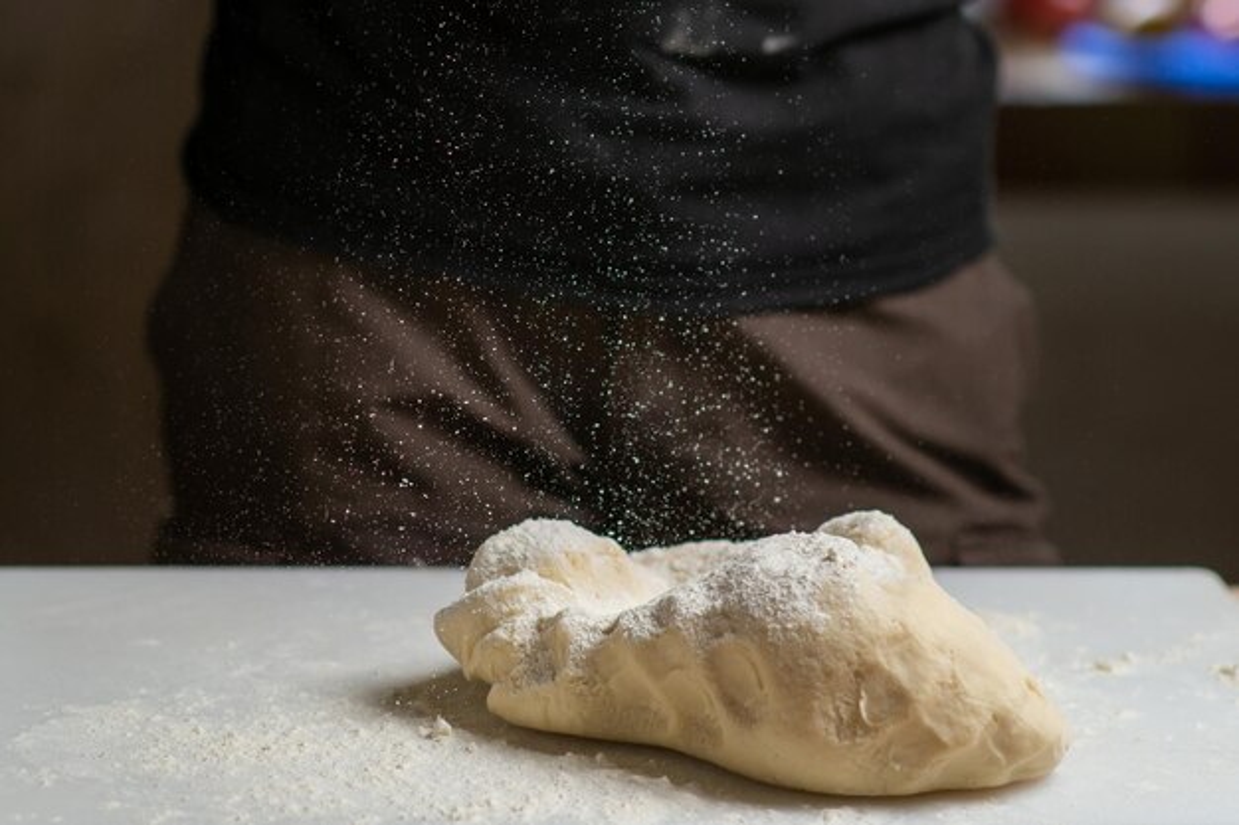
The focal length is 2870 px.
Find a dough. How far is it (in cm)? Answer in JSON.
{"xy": [757, 655], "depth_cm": 101.8}
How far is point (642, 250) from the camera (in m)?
1.302
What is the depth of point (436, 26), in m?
1.277
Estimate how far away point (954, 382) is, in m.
1.457
